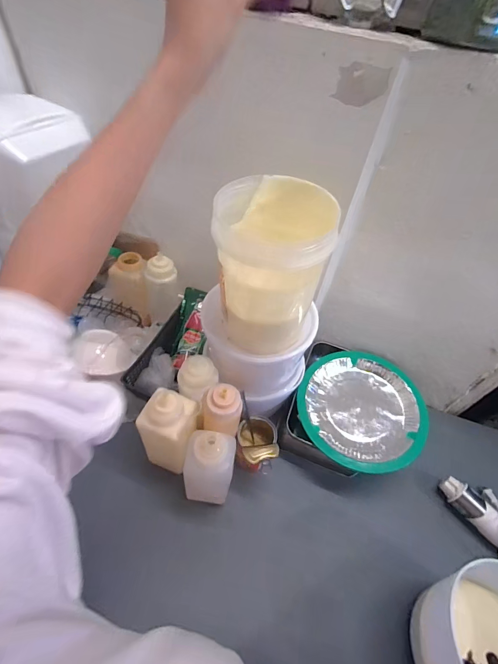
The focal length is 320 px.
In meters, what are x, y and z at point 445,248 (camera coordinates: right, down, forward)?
(0.326, -0.138, 0.537)

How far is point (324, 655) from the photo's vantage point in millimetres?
516

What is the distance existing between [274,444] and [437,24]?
63.0cm

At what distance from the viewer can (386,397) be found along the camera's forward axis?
0.69 meters

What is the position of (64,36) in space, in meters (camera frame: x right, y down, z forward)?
(-0.294, -0.472, 0.517)

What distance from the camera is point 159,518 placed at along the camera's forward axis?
1.929ft

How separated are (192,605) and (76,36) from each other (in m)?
0.96

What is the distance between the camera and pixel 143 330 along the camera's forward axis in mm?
772

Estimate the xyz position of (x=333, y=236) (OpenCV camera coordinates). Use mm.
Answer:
(101, -116, 390)

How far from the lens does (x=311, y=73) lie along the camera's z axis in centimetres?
42.8

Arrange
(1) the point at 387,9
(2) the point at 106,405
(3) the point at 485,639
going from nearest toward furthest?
1. (2) the point at 106,405
2. (1) the point at 387,9
3. (3) the point at 485,639

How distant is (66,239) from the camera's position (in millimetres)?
231

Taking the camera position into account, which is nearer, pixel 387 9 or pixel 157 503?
pixel 387 9

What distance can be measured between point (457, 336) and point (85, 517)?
0.74 meters

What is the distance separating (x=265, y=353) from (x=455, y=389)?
49.6 cm

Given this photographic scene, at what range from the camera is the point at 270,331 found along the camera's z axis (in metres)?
0.52

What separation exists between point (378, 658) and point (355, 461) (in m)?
0.28

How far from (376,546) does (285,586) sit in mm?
174

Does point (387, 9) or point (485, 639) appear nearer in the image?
point (387, 9)

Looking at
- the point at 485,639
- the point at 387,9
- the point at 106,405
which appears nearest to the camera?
the point at 106,405

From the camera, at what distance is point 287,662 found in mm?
516

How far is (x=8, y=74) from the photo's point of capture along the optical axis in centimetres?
55.5

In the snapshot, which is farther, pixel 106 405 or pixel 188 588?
pixel 188 588
